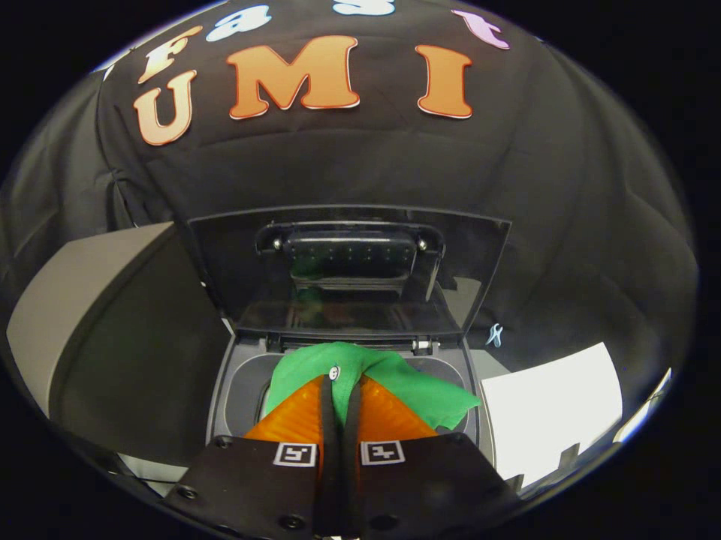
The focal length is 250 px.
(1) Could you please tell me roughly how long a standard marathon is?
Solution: A standard marathon is about 42.2 kilometres long.
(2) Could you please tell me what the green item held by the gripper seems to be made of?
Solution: It seems to be made of soft fabric.
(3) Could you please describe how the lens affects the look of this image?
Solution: The image has strong fisheye distortion, with curved edges and dark corners.
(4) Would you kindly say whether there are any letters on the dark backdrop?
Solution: Yes, there are several colourful letters on the dark backdrop.
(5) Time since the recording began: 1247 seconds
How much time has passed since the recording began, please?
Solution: 1247 seconds
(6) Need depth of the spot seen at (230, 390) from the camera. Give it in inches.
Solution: 9.9
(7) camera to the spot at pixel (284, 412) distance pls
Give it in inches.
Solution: 3.5
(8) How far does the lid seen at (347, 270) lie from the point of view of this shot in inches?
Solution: 11.2
